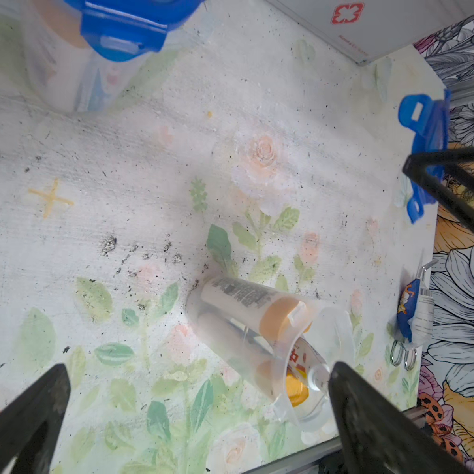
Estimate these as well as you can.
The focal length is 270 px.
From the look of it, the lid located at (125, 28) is 10.5 centimeters from the camera.
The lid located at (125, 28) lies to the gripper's left.
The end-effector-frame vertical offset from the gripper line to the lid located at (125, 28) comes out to 10.7 centimeters up.
